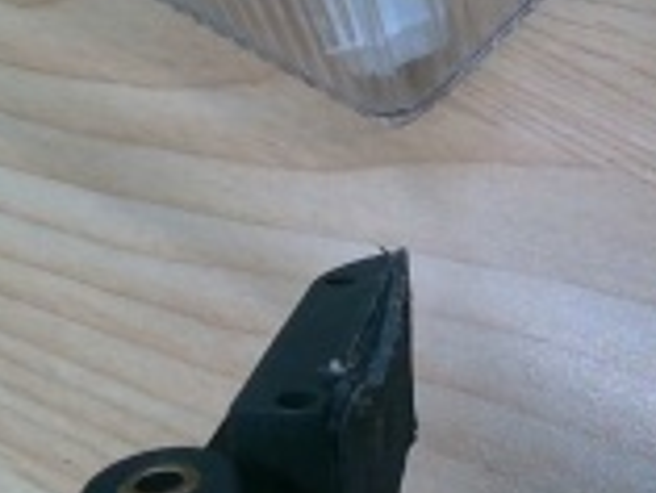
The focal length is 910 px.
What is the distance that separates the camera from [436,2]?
0.147 m

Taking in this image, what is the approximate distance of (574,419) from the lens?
12.3 centimetres

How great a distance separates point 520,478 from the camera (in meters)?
0.120

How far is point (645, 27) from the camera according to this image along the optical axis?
16.0 centimetres

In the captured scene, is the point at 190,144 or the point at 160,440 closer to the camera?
the point at 160,440

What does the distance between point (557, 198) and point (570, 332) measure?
25 millimetres

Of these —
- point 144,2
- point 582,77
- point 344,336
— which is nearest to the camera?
point 344,336

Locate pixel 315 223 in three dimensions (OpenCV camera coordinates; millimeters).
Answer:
(-1, -4, 153)

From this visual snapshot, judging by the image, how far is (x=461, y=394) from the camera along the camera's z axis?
12.9 cm

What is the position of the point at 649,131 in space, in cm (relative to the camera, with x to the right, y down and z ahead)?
(5.4, -2.0, 14.7)

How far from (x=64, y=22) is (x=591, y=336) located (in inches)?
4.90

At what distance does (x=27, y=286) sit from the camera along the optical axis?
0.161 m

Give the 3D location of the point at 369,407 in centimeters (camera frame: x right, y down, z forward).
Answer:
(0.4, 1.4, 7.9)

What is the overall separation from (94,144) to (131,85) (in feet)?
0.047

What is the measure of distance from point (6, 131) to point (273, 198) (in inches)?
2.18

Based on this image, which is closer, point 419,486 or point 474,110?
point 419,486

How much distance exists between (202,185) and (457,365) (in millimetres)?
57

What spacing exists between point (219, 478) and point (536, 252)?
8.1cm

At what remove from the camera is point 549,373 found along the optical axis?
0.128 metres

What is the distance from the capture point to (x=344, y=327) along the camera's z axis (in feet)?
0.285

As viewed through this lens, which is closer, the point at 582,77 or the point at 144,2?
the point at 582,77

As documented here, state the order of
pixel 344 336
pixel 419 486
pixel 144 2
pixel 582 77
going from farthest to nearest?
1. pixel 144 2
2. pixel 582 77
3. pixel 419 486
4. pixel 344 336

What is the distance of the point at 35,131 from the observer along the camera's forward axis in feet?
0.592
